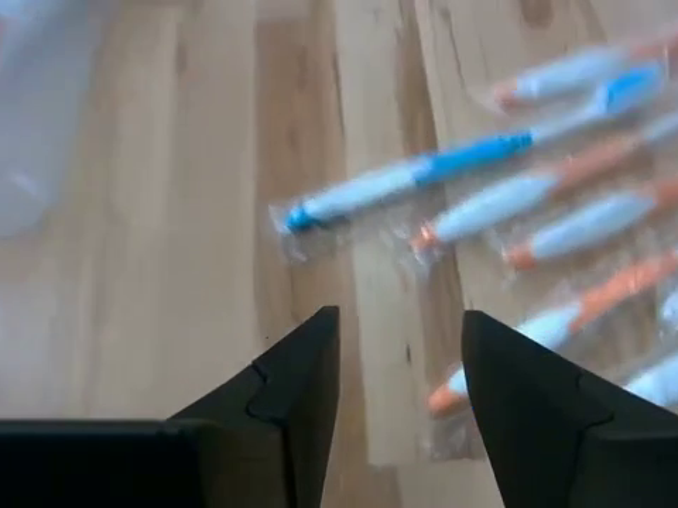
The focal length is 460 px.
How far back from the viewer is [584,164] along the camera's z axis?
0.675 feet

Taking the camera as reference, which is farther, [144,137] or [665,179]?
[144,137]

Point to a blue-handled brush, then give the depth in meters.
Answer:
(404, 179), 0.205 meters

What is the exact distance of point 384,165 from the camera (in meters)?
0.215

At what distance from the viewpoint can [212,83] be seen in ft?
0.791

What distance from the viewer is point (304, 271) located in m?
0.198

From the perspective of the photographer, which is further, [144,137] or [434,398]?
[144,137]

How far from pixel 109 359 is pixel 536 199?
0.638ft

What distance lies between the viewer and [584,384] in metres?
0.067

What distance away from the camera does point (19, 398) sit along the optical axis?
18.7 cm

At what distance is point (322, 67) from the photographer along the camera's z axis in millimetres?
240

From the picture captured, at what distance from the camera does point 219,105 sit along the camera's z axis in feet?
0.773

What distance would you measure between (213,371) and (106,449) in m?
0.156

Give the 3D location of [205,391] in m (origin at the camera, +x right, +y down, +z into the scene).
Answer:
(-0.052, 0.054, 0.182)

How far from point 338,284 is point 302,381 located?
0.125 meters

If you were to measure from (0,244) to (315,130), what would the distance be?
154 millimetres

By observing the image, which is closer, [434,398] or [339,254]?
[434,398]

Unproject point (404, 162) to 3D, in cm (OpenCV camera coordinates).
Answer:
(3.1, -4.3, 21.5)
